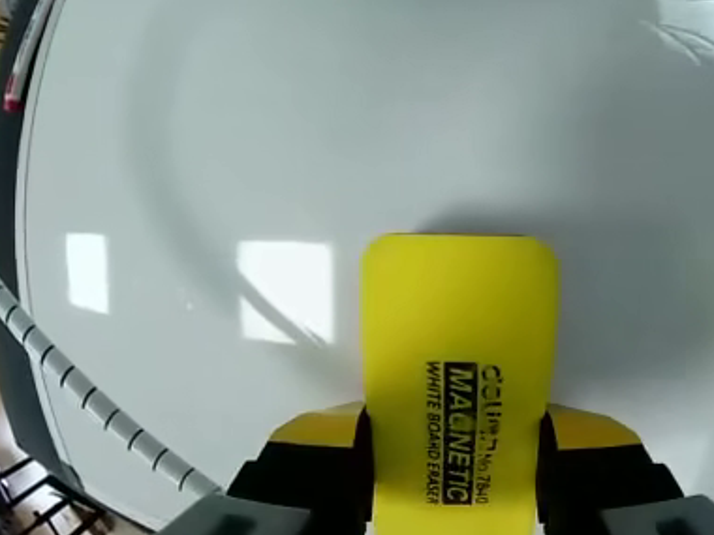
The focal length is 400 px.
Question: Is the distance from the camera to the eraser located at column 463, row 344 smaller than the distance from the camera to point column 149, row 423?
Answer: yes

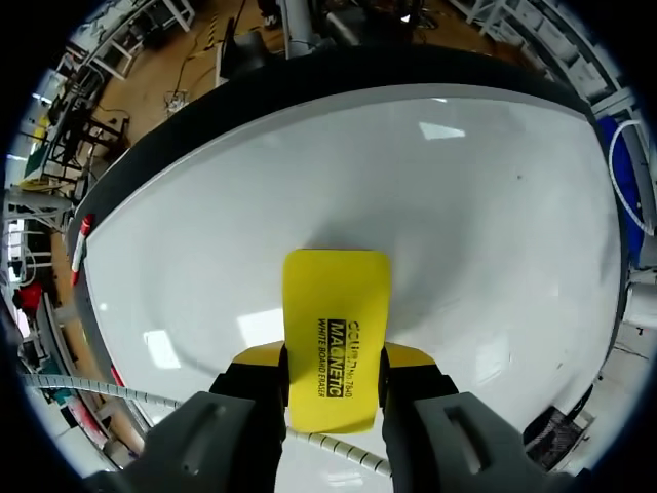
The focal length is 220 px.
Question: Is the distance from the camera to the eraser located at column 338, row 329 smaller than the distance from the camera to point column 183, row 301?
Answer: yes

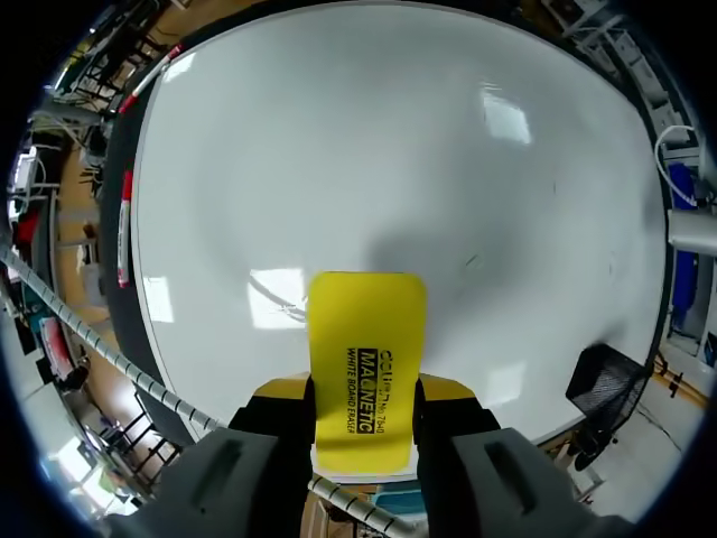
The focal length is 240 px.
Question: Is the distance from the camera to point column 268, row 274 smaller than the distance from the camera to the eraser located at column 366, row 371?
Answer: no

